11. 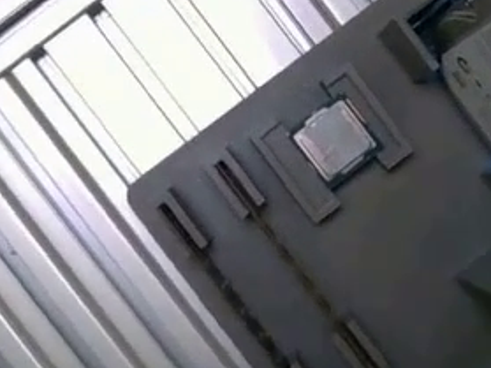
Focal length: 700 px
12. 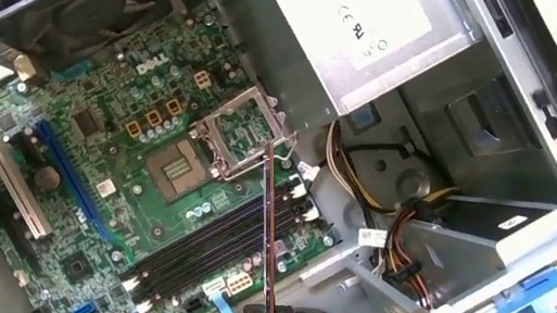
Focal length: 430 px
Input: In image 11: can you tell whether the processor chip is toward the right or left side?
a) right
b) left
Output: a
